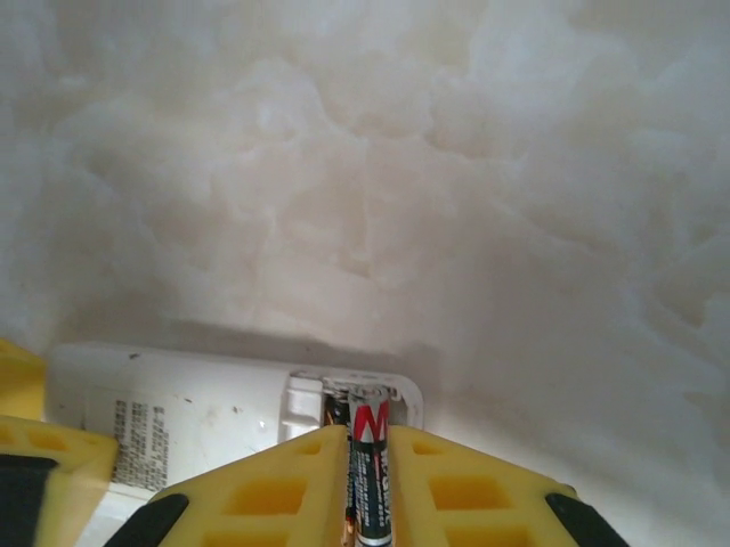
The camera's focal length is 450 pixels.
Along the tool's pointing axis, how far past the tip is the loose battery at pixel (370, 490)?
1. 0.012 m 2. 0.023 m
1
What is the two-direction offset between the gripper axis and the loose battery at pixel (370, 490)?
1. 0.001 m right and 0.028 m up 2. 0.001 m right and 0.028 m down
2
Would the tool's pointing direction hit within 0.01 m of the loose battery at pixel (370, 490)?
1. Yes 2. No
2
